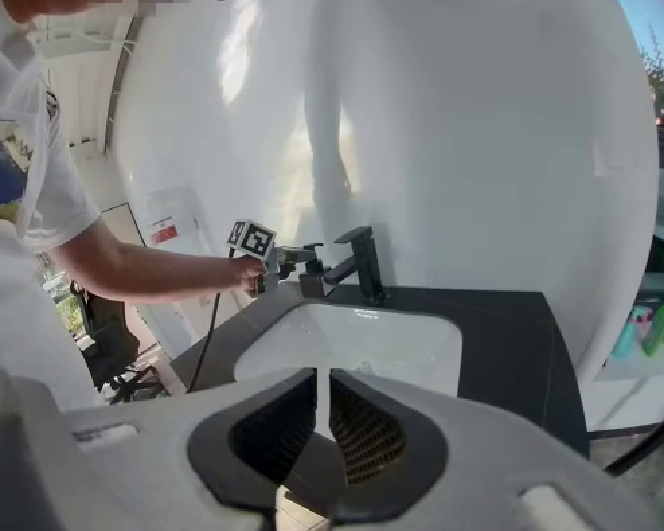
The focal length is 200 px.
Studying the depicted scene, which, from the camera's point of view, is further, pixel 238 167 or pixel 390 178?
pixel 238 167

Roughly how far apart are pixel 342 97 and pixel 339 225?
318 mm

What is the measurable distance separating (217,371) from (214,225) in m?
0.714

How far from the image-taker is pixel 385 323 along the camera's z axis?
458 millimetres

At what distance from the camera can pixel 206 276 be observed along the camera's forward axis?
0.339m

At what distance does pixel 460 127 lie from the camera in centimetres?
31.1

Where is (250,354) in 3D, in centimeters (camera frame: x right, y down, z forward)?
(-19.0, 20.9, 43.3)

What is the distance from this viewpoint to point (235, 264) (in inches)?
15.39

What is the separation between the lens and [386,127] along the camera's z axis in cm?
38.1

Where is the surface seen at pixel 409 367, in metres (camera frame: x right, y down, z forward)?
(0.165, 0.216, 0.390)

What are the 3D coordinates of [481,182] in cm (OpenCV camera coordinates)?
(29.6, -16.4, 33.5)

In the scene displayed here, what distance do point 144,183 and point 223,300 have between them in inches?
52.19

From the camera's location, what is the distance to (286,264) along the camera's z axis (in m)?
0.463

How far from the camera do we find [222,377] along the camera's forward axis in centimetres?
36.3

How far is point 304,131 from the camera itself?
1.545 ft

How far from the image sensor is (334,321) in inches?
21.43

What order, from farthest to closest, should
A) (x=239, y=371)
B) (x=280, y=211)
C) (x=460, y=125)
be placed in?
1. (x=280, y=211)
2. (x=239, y=371)
3. (x=460, y=125)

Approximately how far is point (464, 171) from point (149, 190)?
1946mm

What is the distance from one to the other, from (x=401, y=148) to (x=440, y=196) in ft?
0.431

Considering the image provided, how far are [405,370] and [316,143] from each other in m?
0.574

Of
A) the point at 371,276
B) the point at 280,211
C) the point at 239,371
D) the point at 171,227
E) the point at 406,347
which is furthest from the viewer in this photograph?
the point at 171,227

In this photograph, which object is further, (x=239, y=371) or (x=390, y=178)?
(x=390, y=178)

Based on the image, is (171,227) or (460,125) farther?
(171,227)
